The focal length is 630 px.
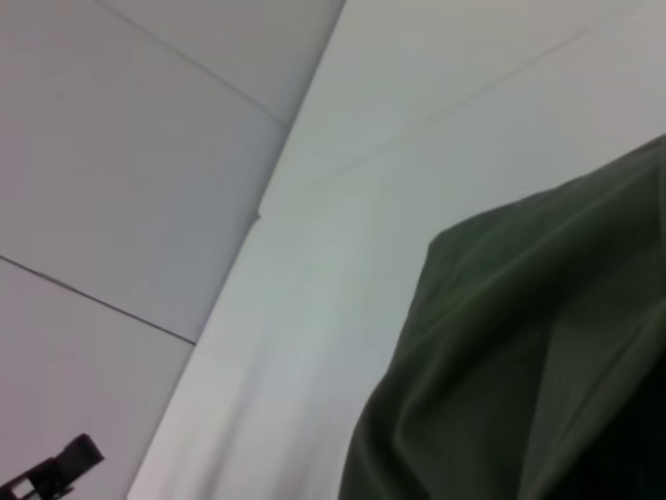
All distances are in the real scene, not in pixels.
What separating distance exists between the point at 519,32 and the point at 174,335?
1.964ft

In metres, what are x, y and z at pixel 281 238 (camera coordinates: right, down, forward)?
(-0.074, -0.018, 0.808)

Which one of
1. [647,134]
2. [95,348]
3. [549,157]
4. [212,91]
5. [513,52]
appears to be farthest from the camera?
[212,91]

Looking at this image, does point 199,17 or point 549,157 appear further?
point 199,17

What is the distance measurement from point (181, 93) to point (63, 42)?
0.552 ft

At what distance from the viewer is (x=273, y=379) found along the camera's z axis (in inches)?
24.37

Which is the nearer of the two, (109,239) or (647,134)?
(647,134)

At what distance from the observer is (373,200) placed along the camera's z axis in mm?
621

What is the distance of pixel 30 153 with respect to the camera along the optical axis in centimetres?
82.0

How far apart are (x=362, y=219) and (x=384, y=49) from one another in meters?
0.305

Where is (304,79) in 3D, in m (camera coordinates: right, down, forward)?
(-0.059, -0.292, 1.073)

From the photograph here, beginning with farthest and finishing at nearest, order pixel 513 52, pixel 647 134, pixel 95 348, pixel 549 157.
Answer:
pixel 95 348 → pixel 513 52 → pixel 549 157 → pixel 647 134

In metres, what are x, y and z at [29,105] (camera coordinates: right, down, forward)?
(-0.403, -0.190, 0.829)

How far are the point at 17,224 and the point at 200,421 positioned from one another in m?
0.341

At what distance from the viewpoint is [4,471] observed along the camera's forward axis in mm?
745

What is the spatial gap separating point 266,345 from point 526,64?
1.236 ft

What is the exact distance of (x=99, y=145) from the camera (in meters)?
0.869

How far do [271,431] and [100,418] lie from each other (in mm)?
347

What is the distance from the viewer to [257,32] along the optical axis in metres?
1.037

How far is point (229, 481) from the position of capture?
1.932 feet

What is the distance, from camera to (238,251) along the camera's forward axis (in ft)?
3.124

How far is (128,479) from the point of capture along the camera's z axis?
817mm

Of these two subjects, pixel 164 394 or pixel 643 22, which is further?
pixel 164 394
